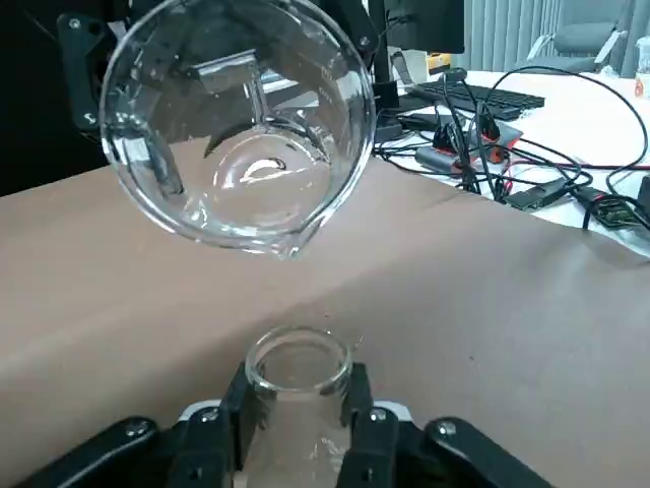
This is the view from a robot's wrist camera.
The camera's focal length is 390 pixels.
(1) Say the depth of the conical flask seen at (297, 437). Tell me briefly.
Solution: About 14.6 cm from the camera.
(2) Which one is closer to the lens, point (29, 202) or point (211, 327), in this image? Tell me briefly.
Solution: Point (211, 327).
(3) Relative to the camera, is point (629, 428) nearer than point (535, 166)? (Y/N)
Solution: Y
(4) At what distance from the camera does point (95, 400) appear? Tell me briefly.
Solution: Maybe 35.1 cm.
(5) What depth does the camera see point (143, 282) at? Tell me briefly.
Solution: Point (143, 282) sits about 51.4 cm away.
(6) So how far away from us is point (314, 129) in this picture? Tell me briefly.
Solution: Somewhere near 21.1 cm.
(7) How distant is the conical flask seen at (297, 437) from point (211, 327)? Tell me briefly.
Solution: 28.6 cm or so.
